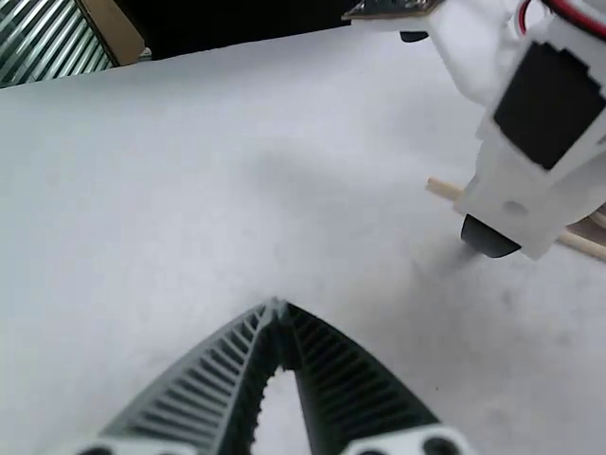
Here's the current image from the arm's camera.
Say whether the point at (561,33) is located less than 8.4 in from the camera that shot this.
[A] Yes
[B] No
[A] Yes
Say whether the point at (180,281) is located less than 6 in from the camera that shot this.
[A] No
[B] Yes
[A] No
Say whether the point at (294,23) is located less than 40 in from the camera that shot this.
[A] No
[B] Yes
[B] Yes
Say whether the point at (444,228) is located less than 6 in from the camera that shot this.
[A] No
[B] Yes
[A] No
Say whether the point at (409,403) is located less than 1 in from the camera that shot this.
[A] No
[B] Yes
[A] No
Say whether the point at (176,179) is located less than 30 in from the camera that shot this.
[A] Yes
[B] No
[A] Yes
